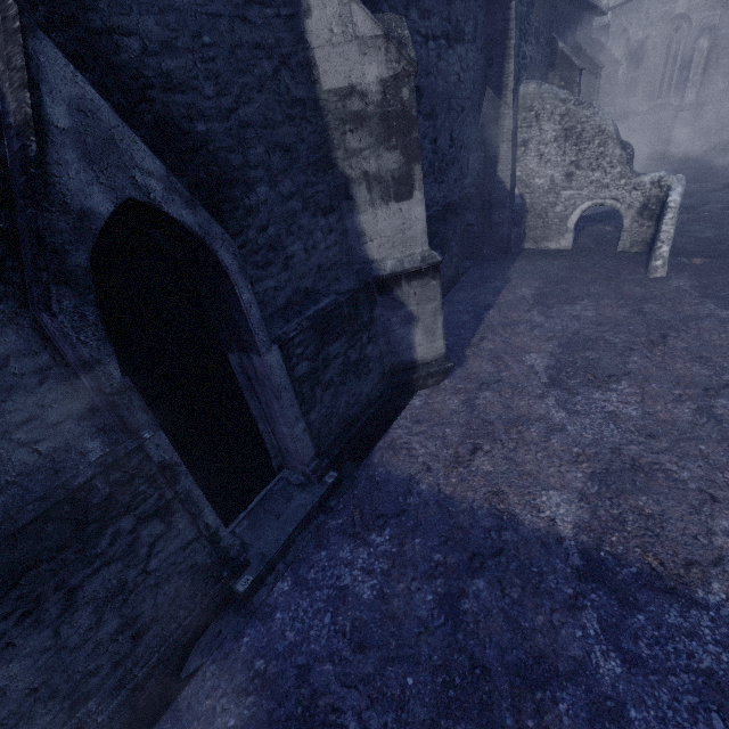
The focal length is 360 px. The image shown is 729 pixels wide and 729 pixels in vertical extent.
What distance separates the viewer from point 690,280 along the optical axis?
28.2 ft

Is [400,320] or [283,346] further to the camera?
[400,320]

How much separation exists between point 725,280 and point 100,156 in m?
11.6

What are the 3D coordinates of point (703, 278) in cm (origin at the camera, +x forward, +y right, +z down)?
(859, 798, -203)

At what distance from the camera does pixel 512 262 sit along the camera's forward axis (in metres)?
11.7

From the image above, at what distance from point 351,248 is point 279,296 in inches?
63.5

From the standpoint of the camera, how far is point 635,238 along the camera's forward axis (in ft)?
34.4

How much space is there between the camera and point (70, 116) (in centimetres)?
250

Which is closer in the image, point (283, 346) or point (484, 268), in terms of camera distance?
point (283, 346)

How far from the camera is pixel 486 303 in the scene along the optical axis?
31.3 feet

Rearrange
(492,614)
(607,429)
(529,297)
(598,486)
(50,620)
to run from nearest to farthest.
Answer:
(50,620), (492,614), (598,486), (607,429), (529,297)

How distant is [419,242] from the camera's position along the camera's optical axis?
5.86 metres

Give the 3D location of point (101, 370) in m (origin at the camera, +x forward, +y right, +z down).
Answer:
(2.89, -2.08, 0.05)

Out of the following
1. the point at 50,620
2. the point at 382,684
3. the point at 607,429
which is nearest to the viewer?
the point at 50,620

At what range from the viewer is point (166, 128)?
3230mm

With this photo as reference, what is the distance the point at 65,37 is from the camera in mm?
2598

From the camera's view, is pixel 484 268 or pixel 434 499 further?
pixel 484 268

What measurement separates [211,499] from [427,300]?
445cm

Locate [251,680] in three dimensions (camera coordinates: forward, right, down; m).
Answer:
(3.61, -1.12, 3.13)

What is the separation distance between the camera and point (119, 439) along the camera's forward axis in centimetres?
320

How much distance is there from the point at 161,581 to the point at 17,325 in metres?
2.68

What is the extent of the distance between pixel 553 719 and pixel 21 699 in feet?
13.9

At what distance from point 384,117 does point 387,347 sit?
3.42 metres
